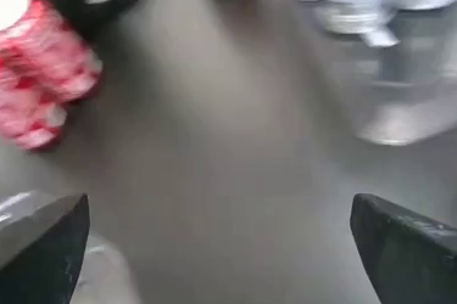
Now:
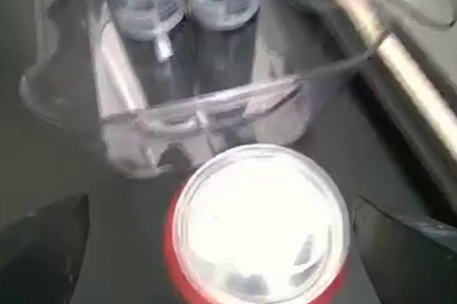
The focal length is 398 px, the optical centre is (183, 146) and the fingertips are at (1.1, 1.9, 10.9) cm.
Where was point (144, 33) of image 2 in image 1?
[358, 28]
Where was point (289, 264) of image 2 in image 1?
out of view
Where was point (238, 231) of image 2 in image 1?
out of view
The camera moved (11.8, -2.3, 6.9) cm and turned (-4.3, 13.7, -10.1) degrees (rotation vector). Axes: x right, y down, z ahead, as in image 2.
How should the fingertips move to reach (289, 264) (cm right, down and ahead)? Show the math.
In image 1: out of view, so can't triangulate
Depth by eye ≈ 11.7 cm
Right of the camera = (x − centre x) × depth ÷ focal length = (289 − 183) × 11.7 ÷ 398 = 3.1 cm
Down from the camera = (y − centre y) × depth ÷ focal length = (264 − 146) × 11.7 ÷ 398 = 3.5 cm
Offset = (right, down, depth) − fingertips = (3.1, 3.5, 11.7) − (1.1, 1.9, 10.9) = (2.0, 1.6, 0.8) cm
If I closed now, would that point be between the fingertips? no
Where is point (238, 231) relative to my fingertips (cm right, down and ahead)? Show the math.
In image 1: out of view, so can't triangulate
Depth by eye ≈ 12.3 cm
Right of the camera = (x − centre x) × depth ÷ focal length = (238 − 183) × 12.3 ÷ 398 = 1.7 cm
Down from the camera = (y − centre y) × depth ÷ focal length = (231 − 146) × 12.3 ÷ 398 = 2.6 cm
Offset = (right, down, depth) − fingertips = (1.7, 2.6, 12.3) − (1.1, 1.9, 10.9) = (0.6, 0.7, 1.4) cm
If I closed now, would that point be between the fingertips? maybe
